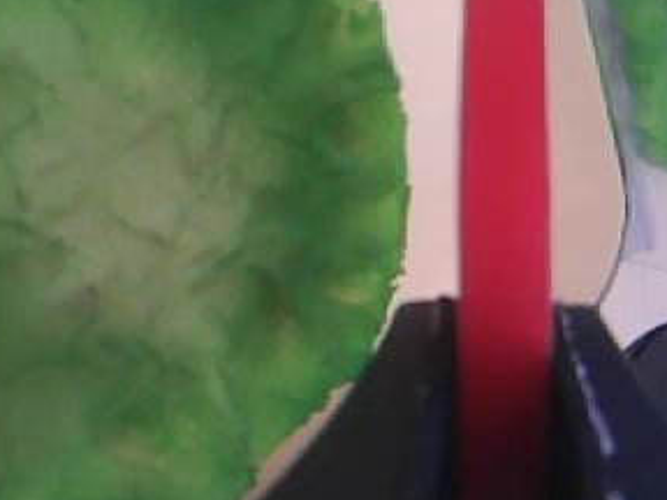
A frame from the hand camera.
Is the point at (x=332, y=112) further away from the camera than the point at (x=610, y=172)? True or false?

false

What's the z-distance of the point at (x=12, y=158) from the camera? No need to be exact.

about 17 cm

Determine whether the point at (x=336, y=450) is located at a distance greater than 4 cm from the camera. True or false?

true

Is the point at (x=413, y=181) more than 35 cm from where the picture was taken? True or false?

false

Which of the point at (x=10, y=387) and the point at (x=531, y=454) is at the front, depth-wise?

the point at (x=531, y=454)

